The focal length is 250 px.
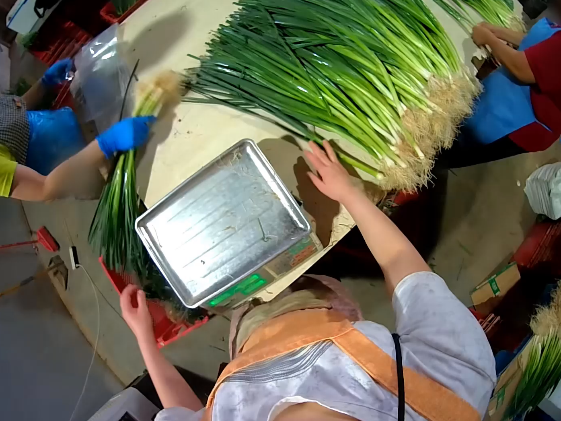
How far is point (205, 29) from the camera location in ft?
2.145

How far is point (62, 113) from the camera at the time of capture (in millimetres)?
596

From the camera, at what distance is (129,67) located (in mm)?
670

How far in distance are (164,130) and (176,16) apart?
0.481 metres

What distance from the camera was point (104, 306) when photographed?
1481 millimetres

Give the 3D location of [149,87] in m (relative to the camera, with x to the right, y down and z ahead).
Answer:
(-0.352, -0.328, 0.539)

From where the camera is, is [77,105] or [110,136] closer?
[110,136]

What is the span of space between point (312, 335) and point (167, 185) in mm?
562

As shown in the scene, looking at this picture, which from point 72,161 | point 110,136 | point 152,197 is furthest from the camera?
point 152,197

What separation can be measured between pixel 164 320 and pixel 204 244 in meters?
1.003

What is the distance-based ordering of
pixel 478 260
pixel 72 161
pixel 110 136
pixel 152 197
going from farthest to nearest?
pixel 478 260
pixel 152 197
pixel 110 136
pixel 72 161

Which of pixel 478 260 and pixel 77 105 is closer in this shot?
pixel 77 105

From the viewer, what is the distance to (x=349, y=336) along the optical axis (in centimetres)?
25.3

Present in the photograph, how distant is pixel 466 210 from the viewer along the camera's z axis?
138.1cm

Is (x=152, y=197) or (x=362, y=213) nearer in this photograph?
(x=362, y=213)

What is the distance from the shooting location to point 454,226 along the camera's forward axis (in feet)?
4.543

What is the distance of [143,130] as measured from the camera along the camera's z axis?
0.581 meters

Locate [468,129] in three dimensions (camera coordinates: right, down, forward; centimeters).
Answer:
(78.3, -32.5, 77.3)

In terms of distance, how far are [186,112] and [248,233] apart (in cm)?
41.1

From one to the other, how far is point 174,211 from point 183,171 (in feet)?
0.557

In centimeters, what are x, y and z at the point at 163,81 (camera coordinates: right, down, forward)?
(-31.2, -34.4, 54.8)

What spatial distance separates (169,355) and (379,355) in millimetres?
1867

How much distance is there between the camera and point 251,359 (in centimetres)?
26.8
